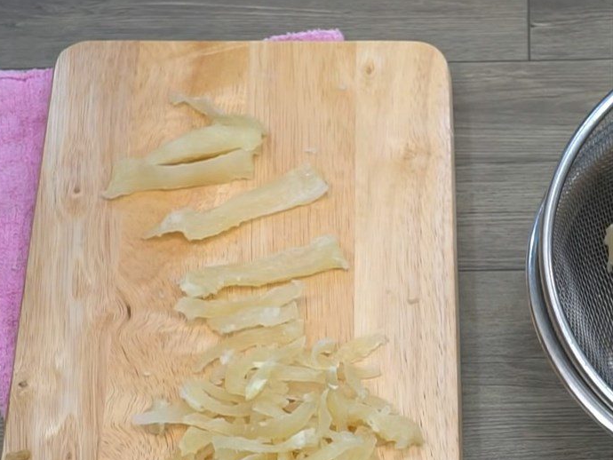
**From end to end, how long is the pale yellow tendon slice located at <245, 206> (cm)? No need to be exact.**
I'd say 11 centimetres.

